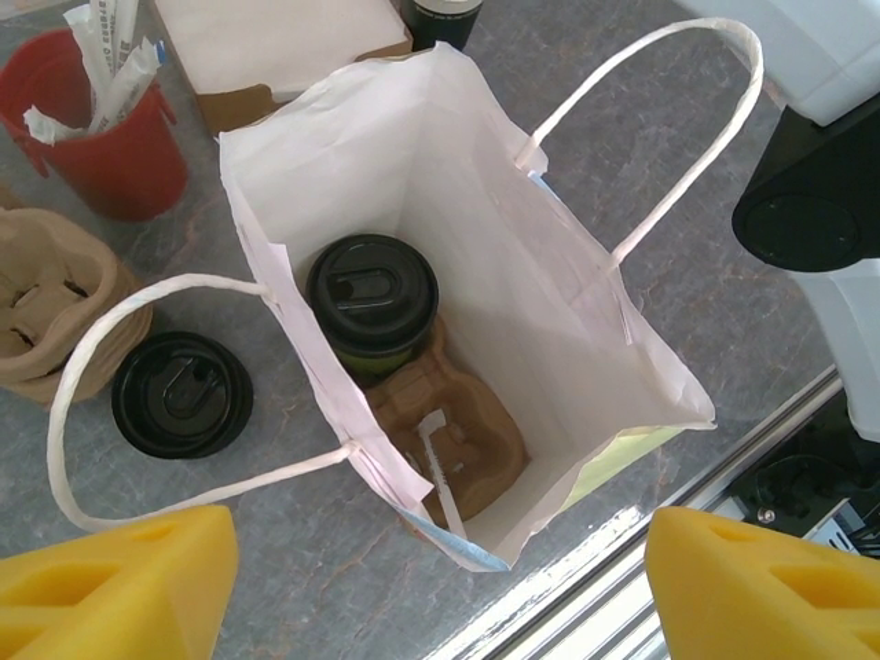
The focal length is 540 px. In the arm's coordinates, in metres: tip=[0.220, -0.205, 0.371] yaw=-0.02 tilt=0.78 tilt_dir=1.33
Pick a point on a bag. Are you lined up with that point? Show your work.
Bag: at (404, 150)
Spot straight below the gripper: (351, 510)
Gap right in the image ≈ 0.015 m
Gap up in the image ≈ 0.204 m
Image right, in the arm's axes = (cos(yaw), sin(yaw)) = (cos(-0.02), sin(-0.02)) = (1.000, -0.020)
Image up, in the arm's axes = (-sin(yaw), cos(yaw)) = (0.020, 1.000)
Move = gap right · image right + gap up · image up = 0.015 · (1.000, -0.020) + 0.204 · (0.020, 1.000) = (0.019, 0.204) m
New position = tip + move = (0.220, -0.205) + (0.019, 0.204) = (0.239, -0.001) m
Distance to move = √(0.019² + 0.204²) = 0.205 m
Lined up (within 0.02 m)? 0.205 ≥ 0.02, so no
